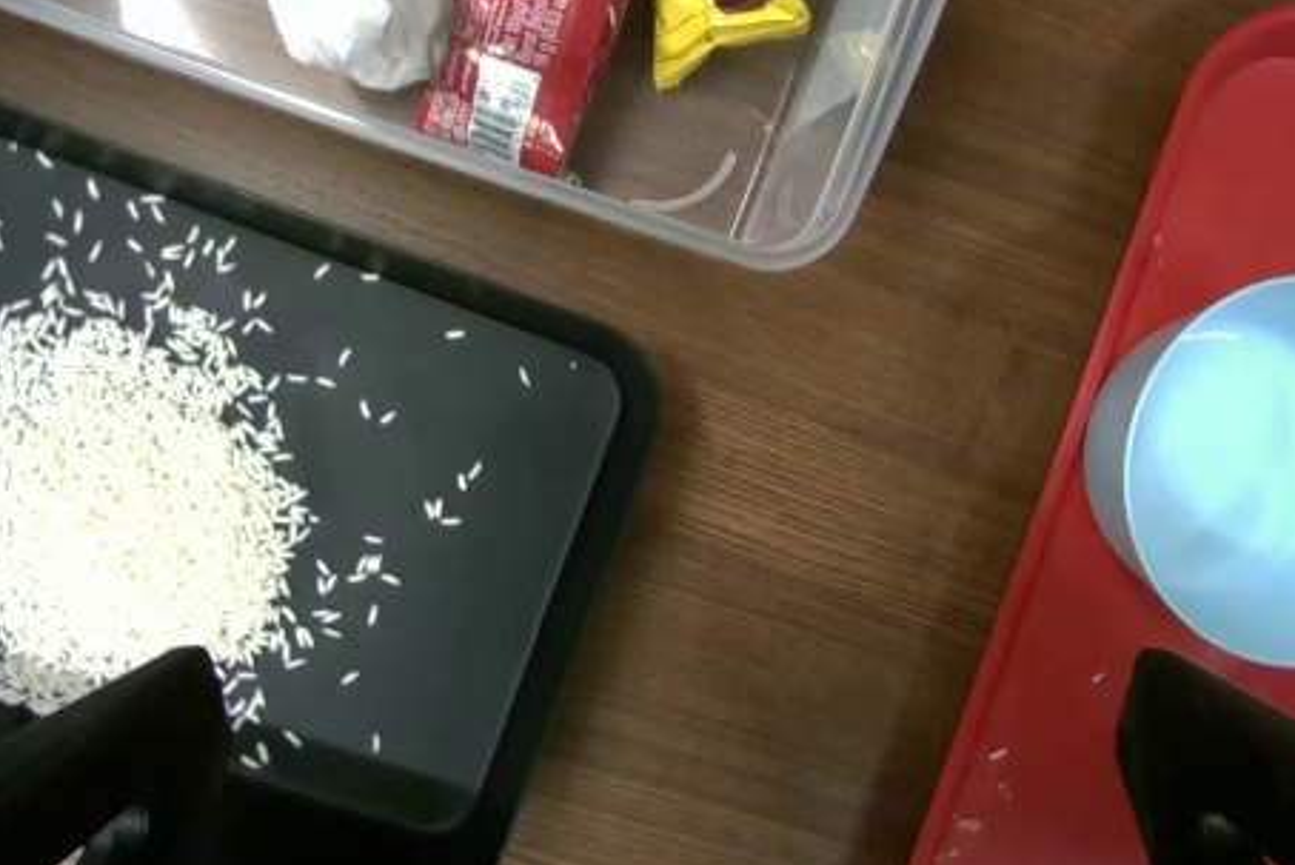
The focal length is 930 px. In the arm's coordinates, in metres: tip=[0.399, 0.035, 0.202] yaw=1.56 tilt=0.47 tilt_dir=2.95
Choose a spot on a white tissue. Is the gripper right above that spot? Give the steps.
White tissue: pixel (357, 7)
Going straight down, the gripper lands at: (619, 474)
Gap right in the picture ≈ -0.070 m
Gap up in the picture ≈ 0.126 m
Picture right, in the arm's axes = (cos(yaw), sin(yaw)) = (cos(1.56), sin(1.56)) = (0.011, 1.000)
Picture up, in the arm's axes = (-sin(yaw), cos(yaw)) = (-1.000, 0.011)
Move = gap right · picture right + gap up · picture up = -0.070 · (0.011, 1.000) + 0.126 · (-1.000, 0.011) = (-0.127, -0.069) m
Goal = tip + move = (0.399, 0.035) + (-0.127, -0.069) = (0.272, -0.034) m
Distance to move = √((-0.127)² + (-0.069)²) = 0.145 m
Lined up (within 0.02 m)? 0.145 ≥ 0.02, so no
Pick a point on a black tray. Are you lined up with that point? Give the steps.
Black tray: pixel (403, 812)
Going straight down, the gripper lands at: (619, 474)
Gap right in the picture ≈ -0.069 m
Gap up in the picture ≈ -0.110 m
Picture right, in the arm's axes = (cos(yaw), sin(yaw)) = (cos(1.56), sin(1.56)) = (0.011, 1.000)
Picture up, in the arm's axes = (-sin(yaw), cos(yaw)) = (-1.000, 0.011)
Move = gap right · picture right + gap up · picture up = -0.069 · (0.011, 1.000) + (-0.110) · (-1.000, 0.011) = (0.109, -0.070) m
Goal = tip + move = (0.399, 0.035) + (0.109, -0.070) = (0.508, -0.035) m
Distance to move = √(0.109² + (-0.070)²) = 0.130 m
Lined up (within 0.02 m)? 0.130 ≥ 0.02, so no
